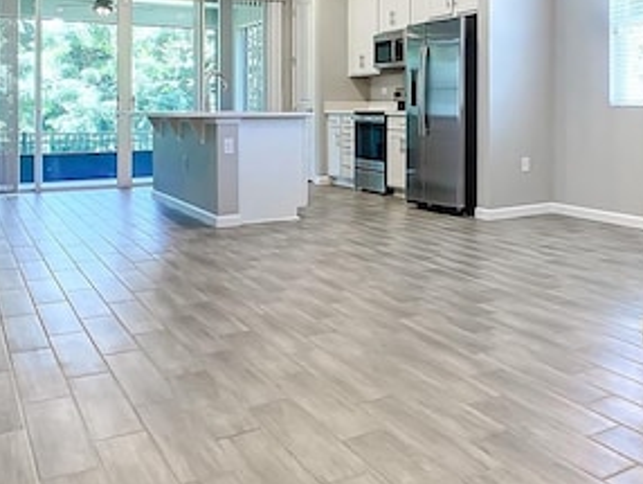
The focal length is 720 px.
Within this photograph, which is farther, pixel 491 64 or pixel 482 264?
pixel 491 64

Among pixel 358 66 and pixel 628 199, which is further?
pixel 358 66

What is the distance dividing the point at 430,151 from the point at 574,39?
1696 mm

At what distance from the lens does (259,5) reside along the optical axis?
9.61m

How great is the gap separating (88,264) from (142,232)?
1.10 meters

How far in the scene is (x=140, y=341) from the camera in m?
3.24

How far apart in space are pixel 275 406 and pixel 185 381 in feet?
1.36

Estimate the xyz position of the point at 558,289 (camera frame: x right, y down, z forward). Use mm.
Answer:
(1252, 251, 3740)

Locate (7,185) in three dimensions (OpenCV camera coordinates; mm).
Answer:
(-3350, -689, 8751)

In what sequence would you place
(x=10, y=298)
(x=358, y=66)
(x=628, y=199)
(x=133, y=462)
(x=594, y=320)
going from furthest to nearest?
1. (x=358, y=66)
2. (x=628, y=199)
3. (x=10, y=298)
4. (x=594, y=320)
5. (x=133, y=462)

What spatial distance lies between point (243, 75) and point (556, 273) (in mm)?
6684

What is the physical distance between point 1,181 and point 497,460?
7.89 metres

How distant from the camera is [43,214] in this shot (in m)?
7.06

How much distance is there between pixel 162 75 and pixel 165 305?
248 inches

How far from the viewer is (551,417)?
2.24m

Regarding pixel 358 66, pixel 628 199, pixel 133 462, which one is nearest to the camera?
pixel 133 462

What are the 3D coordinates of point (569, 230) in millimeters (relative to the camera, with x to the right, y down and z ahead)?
(1930, -78, 5441)

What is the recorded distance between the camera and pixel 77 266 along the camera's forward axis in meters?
4.74

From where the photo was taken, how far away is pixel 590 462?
1.96 metres

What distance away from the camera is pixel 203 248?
5.15 meters

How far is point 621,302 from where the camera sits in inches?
135

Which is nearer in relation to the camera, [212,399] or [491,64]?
[212,399]

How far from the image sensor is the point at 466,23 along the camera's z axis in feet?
20.2
